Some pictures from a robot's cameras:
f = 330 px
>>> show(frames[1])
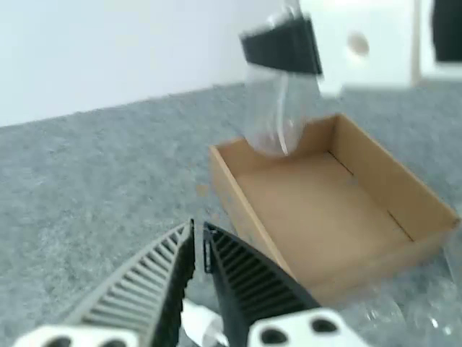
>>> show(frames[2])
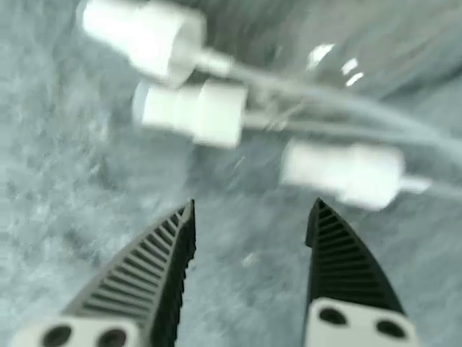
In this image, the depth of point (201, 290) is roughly 15.1 centimeters.
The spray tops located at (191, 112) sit 11.5 centimeters from the camera.
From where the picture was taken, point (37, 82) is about 12.8 centimeters away.
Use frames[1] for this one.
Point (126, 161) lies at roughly 42.0 centimeters from the camera.
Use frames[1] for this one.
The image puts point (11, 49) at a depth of 43.1 centimeters.
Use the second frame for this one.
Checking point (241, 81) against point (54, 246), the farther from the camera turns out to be point (54, 246).
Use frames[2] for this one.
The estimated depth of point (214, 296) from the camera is 15.2 centimeters.
